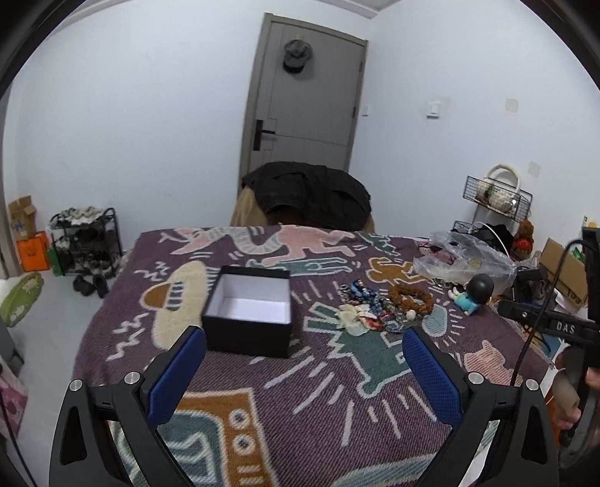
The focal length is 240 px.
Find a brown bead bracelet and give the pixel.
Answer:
(411, 299)

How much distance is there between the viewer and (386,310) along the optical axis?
0.379 metres

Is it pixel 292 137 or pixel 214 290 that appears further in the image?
pixel 292 137

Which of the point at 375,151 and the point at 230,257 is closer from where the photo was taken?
the point at 230,257

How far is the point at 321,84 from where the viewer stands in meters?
1.547

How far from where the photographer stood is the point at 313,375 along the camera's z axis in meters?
0.249

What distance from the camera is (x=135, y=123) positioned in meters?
1.250

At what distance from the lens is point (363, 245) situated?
2.070 ft

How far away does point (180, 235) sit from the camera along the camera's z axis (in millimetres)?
516

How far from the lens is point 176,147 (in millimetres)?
1455

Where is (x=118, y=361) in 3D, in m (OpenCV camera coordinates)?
(-0.226, 0.140, 0.200)

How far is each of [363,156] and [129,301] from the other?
70.04 inches

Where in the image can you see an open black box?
[249, 314]

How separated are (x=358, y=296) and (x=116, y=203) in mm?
1915

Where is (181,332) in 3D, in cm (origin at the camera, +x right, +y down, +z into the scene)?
(-16.2, 11.8, 27.4)

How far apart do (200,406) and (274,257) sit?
354 millimetres

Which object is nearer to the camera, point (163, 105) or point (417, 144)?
point (417, 144)

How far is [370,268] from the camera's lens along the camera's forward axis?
52.0cm

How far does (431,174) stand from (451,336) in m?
1.035
